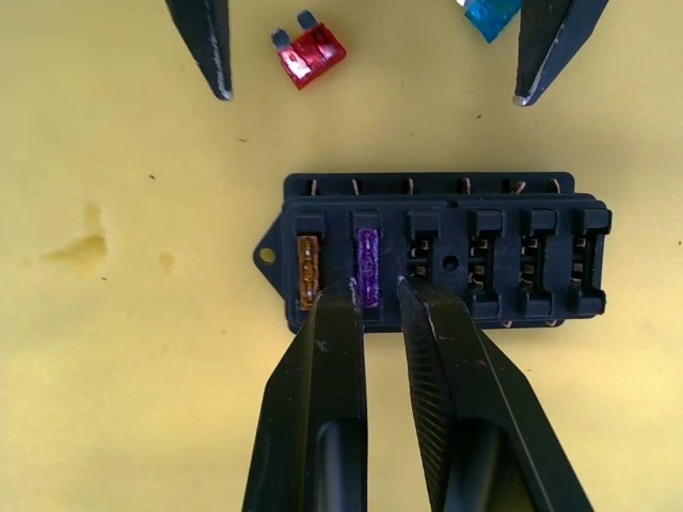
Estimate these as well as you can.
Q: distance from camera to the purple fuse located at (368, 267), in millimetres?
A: 116
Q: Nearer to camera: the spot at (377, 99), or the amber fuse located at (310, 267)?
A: amber fuse located at (310, 267)
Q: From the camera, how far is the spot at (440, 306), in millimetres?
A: 77
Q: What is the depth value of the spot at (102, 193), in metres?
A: 0.133
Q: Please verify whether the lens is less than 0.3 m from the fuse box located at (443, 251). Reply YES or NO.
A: YES.
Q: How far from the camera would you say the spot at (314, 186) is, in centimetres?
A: 12.9
